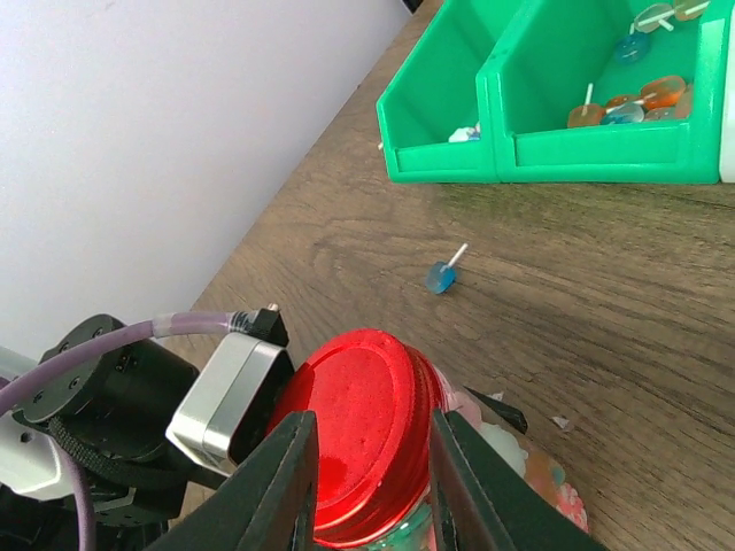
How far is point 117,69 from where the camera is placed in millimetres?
575

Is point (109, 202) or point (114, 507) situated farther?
point (109, 202)

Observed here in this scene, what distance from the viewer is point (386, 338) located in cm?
13.8

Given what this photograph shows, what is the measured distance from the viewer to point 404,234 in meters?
0.38

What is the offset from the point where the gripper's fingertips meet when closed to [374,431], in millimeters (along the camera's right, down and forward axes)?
(1, 6, 22)

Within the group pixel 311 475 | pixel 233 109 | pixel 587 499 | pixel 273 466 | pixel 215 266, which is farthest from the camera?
pixel 215 266

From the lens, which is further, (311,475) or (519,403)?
(519,403)

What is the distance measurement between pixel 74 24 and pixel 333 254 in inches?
17.41

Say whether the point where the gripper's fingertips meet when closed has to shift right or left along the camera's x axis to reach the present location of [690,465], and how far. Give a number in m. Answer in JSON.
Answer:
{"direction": "right", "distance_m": 0.124}

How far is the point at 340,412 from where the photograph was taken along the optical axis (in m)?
0.13

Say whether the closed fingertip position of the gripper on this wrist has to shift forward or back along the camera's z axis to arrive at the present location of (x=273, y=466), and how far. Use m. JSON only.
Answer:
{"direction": "back", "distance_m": 0.028}

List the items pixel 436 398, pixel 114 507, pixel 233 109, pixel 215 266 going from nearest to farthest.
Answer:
pixel 436 398, pixel 114 507, pixel 233 109, pixel 215 266

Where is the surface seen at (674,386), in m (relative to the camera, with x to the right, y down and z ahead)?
(0.131, 0.047, 0.188)

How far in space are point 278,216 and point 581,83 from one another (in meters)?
0.41

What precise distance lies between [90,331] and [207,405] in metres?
0.11

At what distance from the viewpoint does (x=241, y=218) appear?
2.313 ft

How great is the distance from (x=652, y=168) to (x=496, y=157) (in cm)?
9.3

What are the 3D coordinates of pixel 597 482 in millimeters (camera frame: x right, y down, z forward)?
(99, 88, 189)

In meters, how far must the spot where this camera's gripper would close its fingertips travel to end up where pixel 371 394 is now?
0.03

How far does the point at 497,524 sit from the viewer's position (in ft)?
0.18

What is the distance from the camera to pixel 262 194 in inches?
27.94

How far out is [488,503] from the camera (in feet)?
0.19

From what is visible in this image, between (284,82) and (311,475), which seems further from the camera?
(284,82)

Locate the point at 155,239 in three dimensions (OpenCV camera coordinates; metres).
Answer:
(-0.307, -0.053, 0.652)

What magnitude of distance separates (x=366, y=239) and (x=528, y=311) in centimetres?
19.4

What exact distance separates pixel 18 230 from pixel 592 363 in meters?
0.67

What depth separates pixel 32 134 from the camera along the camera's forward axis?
55.1 centimetres
